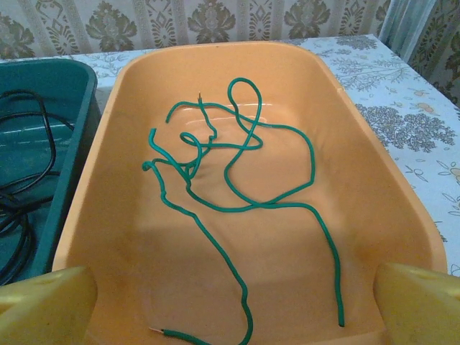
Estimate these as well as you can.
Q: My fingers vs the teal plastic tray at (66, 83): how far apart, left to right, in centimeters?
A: left 14.3 centimeters
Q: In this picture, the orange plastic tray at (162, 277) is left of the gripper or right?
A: left
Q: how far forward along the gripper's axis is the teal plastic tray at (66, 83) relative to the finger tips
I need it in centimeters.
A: 18.2 centimeters
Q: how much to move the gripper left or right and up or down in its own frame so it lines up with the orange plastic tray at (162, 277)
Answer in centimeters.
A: left 4.4 centimeters, down 5.9 centimeters
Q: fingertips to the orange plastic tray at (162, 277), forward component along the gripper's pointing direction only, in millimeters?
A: 59 millimeters
